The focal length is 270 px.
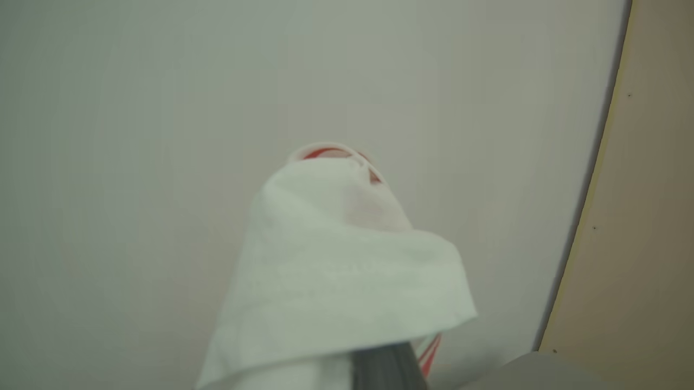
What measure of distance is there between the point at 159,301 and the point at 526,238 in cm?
68.5

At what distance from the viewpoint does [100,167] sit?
0.230 metres

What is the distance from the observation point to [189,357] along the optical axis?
300mm

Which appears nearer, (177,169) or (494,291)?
(177,169)

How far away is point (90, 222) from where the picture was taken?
234mm

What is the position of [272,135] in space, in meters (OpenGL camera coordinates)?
(-0.082, 0.090, -0.294)

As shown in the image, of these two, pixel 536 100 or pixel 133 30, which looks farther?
pixel 536 100

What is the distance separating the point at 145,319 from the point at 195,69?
0.261 meters

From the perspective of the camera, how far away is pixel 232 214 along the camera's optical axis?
291 mm

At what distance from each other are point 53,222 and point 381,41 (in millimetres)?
395

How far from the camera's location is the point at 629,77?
615mm

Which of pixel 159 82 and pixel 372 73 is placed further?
pixel 372 73

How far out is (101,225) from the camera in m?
0.238

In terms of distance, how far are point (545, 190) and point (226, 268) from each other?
0.678 m

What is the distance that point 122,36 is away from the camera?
0.712ft

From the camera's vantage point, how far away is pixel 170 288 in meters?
0.277

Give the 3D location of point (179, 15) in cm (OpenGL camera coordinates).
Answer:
(-15.3, 18.4, -23.2)
